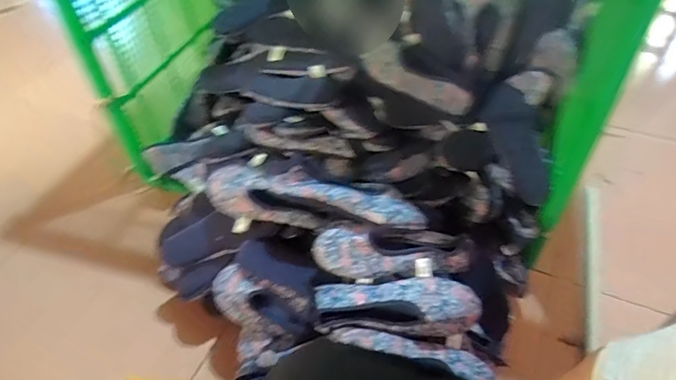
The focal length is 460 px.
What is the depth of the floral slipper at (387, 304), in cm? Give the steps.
Edge pixels: (315, 307), (482, 307)
Physical span across the view ≈ 26.1 cm
Apparent span = 482 - 315 = 167 px
Depth = focal length × physical span / apparent span = 460 × 26.1 / 167 = 71.9 cm
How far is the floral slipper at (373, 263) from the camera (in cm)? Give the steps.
Edge pixels: (311, 246), (466, 268)
Physical span across the view ≈ 25.8 cm
Apparent span = √((466 - 311)² + (268 - 246)²) = 157 px
Depth = focal length × physical span / apparent span = 460 × 25.8 / 157 = 75.6 cm
